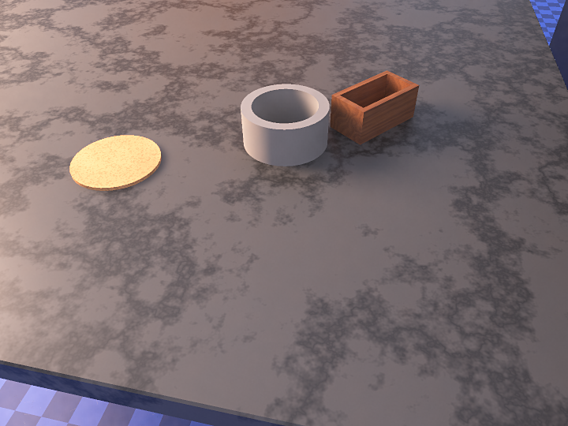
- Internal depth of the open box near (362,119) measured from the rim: 37 mm
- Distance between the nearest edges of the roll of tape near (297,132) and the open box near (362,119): 13 mm
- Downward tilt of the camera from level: 42 degrees
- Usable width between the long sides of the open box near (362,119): 38 mm
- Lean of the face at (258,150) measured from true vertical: 0 degrees
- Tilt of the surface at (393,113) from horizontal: 90 degrees
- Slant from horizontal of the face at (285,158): 90 degrees
